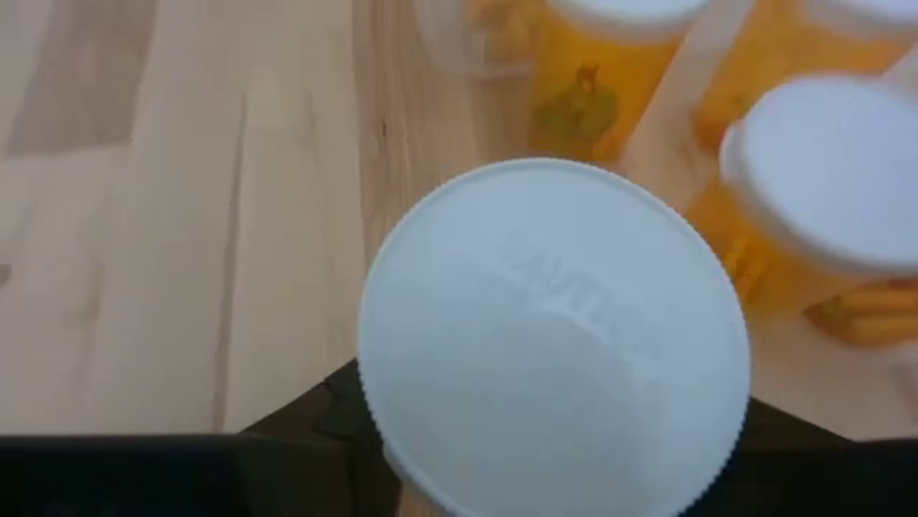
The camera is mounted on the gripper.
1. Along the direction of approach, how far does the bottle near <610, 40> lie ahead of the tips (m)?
0.030 meters.
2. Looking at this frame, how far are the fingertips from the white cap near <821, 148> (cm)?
7.6 centimeters.
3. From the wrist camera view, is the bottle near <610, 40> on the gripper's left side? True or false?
False.
